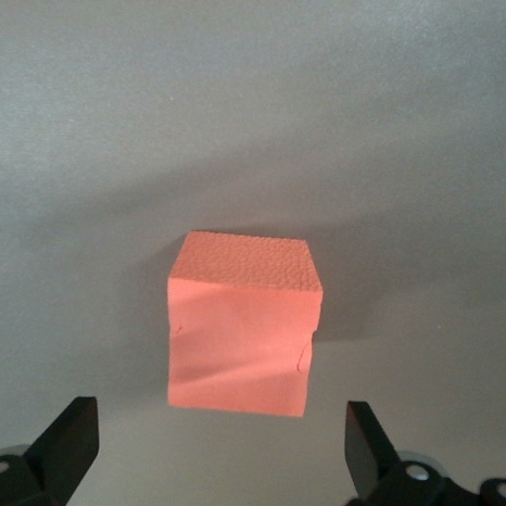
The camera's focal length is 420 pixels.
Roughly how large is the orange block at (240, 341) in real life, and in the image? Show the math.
Actual span ≈ 8.0 cm
Endpoints: (235, 411), (249, 235)
Span in the image = √((249 − 235)² + (411 − 235)²) = 177 px
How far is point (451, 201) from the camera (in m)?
0.20
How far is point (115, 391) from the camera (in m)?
0.25
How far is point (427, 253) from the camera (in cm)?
21.3
